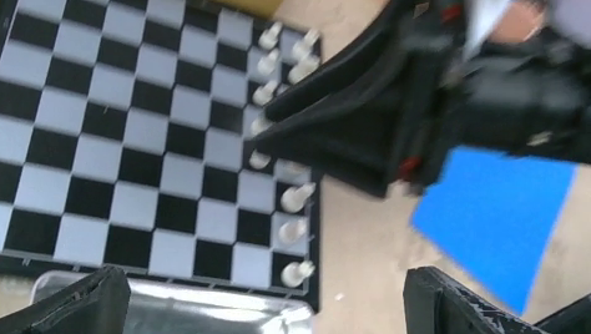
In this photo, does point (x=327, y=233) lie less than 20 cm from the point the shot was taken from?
no
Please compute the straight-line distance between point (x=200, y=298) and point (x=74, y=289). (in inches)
I get 11.3 in.
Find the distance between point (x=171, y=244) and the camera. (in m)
Close to 0.400 m.
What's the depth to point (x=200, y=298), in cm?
I'd estimate 39.5 cm.
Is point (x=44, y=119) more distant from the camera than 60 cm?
no
